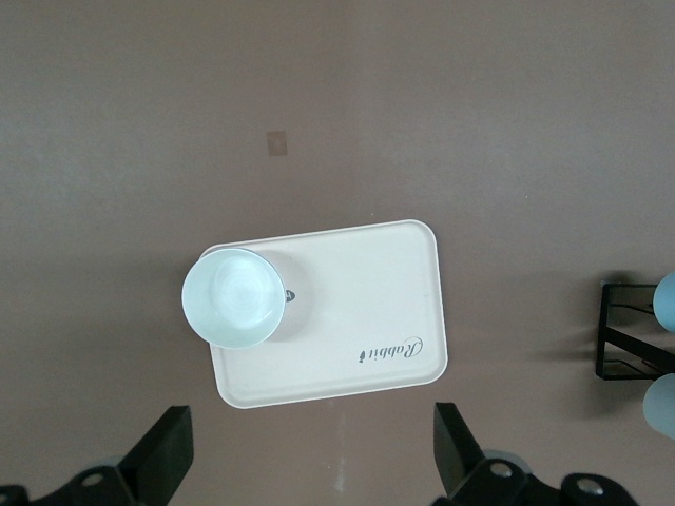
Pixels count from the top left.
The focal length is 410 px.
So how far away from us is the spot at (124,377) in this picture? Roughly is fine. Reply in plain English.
Seen from the camera, the spot at (124,377) lies at a depth of 54cm.
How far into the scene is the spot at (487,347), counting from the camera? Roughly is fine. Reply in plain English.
The image puts the spot at (487,347) at a depth of 55cm.
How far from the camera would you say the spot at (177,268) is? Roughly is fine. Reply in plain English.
The image puts the spot at (177,268) at a depth of 52cm.
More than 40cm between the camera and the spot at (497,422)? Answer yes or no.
yes
